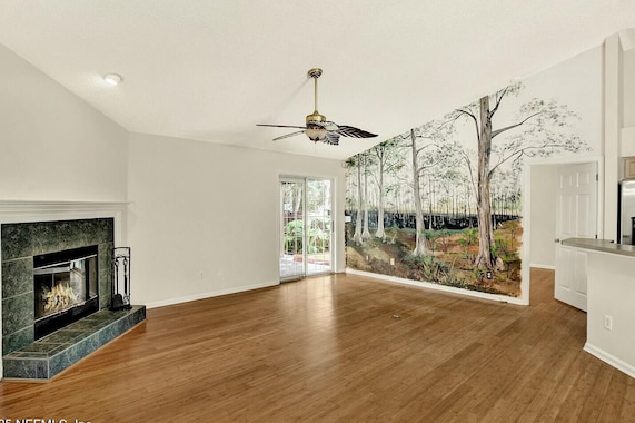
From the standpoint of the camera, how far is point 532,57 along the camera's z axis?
4124 mm

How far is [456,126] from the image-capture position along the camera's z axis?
551cm

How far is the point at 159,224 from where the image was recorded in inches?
189

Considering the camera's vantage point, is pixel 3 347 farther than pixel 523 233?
No

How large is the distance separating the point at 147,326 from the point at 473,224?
16.5 feet

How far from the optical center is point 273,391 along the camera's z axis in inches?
102

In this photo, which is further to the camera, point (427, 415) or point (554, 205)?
point (554, 205)

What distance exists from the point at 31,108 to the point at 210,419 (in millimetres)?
3089

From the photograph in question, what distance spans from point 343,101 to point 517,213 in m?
3.18

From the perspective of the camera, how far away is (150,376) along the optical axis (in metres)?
2.86

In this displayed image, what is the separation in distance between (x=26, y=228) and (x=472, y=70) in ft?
17.2

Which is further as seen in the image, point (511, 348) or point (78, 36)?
point (511, 348)

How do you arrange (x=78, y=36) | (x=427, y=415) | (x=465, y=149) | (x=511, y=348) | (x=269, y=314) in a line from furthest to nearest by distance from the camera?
(x=465, y=149) > (x=269, y=314) > (x=511, y=348) > (x=78, y=36) > (x=427, y=415)

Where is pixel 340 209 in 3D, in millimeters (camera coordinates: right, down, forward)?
(540, -41, 7311)

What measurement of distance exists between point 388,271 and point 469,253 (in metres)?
1.73

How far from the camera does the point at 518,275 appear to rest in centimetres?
492

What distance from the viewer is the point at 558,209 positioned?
5162 mm

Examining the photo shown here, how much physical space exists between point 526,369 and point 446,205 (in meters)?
3.22

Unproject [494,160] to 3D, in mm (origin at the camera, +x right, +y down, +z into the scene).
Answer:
(2854, -816, 5121)

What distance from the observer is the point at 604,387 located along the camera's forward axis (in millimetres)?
2585

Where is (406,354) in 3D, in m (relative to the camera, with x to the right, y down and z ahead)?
(0.89, 1.42, 3.21)

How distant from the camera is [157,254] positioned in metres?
4.79

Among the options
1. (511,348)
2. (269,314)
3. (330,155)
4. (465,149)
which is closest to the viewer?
(511,348)
